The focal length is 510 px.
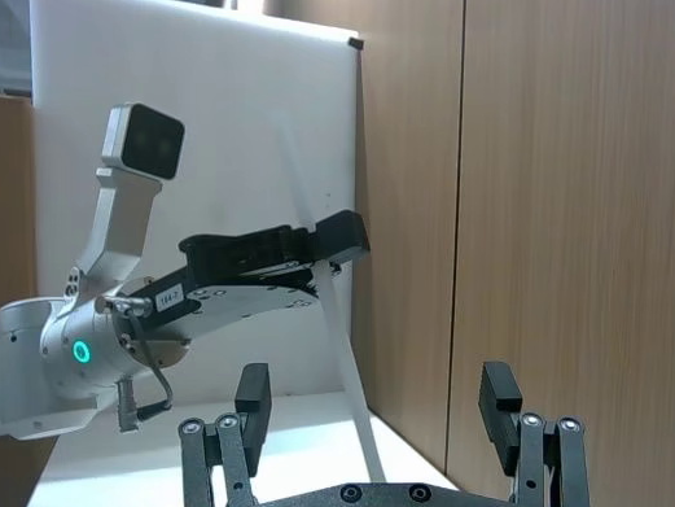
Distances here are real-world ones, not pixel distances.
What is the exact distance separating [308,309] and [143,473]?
40.0 centimetres

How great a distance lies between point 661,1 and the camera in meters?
0.377

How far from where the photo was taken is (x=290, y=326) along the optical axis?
95.2 centimetres

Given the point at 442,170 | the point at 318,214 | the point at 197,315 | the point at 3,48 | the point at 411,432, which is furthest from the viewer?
the point at 3,48

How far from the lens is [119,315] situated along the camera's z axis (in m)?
0.272

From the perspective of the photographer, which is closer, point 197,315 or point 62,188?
point 197,315

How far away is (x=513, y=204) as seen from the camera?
53.6 cm

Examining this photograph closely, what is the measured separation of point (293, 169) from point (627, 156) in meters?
0.599

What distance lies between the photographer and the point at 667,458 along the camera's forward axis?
0.372 m

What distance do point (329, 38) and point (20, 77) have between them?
295.5cm

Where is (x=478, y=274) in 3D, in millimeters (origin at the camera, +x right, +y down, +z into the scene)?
(165, 24, 595)

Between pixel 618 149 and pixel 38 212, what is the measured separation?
31.04 inches

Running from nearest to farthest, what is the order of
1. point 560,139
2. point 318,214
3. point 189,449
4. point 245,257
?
point 189,449 → point 245,257 → point 560,139 → point 318,214

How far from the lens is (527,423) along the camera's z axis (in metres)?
0.148

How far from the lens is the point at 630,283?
402 millimetres

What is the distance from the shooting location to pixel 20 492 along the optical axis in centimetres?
77.4

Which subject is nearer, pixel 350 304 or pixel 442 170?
pixel 442 170

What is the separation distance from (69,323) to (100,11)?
66.9cm

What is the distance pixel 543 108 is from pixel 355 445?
53.2 centimetres

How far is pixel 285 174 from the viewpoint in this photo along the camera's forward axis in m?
0.913

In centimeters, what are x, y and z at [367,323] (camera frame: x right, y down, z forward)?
(5.4, 12.7, 91.9)

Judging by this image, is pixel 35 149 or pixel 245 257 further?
pixel 35 149

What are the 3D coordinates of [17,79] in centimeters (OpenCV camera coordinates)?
(-191.8, -104.1, 307.8)
